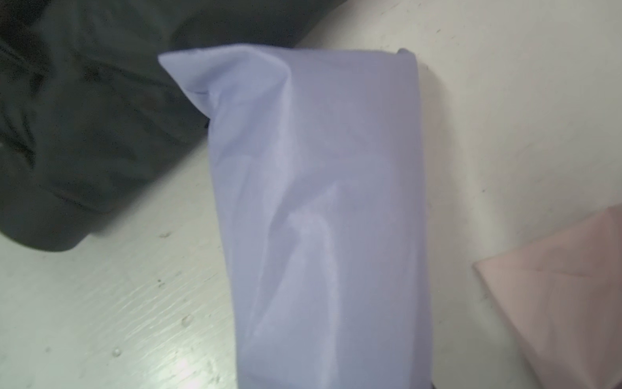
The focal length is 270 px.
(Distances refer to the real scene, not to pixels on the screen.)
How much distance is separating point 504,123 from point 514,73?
2.8 cm

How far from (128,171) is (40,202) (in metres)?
0.03

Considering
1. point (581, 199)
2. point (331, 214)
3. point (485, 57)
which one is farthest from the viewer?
point (485, 57)

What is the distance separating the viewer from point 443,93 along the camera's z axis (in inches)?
5.32

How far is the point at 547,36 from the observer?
142 mm

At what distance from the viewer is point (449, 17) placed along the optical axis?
147 millimetres

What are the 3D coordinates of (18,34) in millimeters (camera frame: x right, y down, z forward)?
(-116, -59, 113)

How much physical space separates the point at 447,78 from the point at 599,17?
9.0 cm

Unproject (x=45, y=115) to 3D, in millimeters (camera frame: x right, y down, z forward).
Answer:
(-95, -26, 99)

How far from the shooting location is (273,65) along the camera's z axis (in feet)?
0.25

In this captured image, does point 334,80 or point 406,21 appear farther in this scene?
point 406,21

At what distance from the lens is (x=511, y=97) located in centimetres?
13.3

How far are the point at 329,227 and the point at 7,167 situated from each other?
127 mm

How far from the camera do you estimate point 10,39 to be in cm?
11.2

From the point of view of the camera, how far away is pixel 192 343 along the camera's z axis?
0.11m

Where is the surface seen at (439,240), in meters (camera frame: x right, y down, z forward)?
(0.057, 0.019, 0.115)

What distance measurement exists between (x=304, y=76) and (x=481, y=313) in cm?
11.0

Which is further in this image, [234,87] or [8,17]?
[8,17]

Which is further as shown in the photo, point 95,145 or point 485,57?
point 485,57

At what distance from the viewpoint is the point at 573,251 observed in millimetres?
108

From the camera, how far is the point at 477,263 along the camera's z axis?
0.366ft

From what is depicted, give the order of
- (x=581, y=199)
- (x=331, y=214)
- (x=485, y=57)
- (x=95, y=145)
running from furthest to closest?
(x=485, y=57)
(x=581, y=199)
(x=95, y=145)
(x=331, y=214)

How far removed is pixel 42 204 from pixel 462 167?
0.17 meters
